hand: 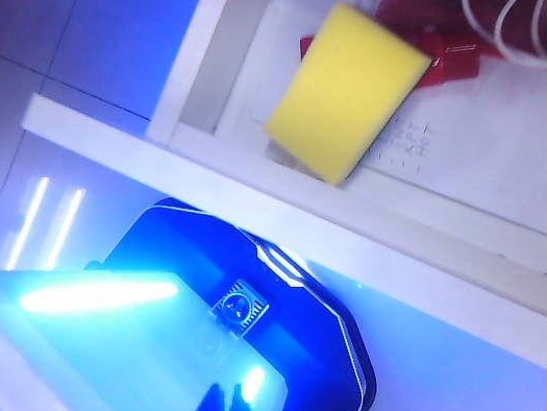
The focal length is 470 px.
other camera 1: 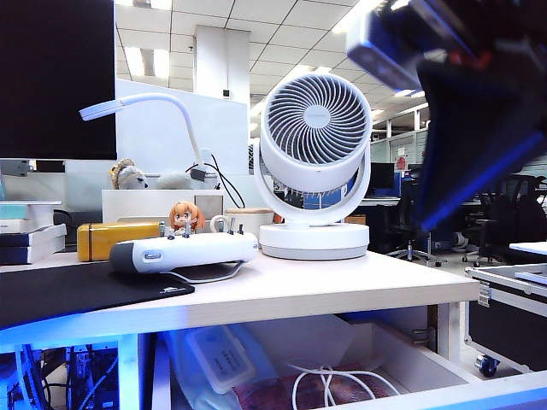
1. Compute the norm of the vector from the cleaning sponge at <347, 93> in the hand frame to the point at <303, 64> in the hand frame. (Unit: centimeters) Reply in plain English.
I get 3.6 cm.
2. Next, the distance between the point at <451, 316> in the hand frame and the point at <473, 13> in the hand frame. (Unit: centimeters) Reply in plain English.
It comes to 22.0 cm.
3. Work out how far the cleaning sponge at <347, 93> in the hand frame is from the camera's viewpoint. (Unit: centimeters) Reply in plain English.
31.2 cm or so.
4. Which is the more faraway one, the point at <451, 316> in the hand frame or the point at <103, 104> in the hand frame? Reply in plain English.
The point at <103, 104> in the hand frame, by depth.
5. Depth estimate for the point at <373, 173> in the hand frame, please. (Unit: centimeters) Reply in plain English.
It's 35.0 cm away.
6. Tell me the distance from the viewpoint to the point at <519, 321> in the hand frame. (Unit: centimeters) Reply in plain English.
19.8 cm or so.
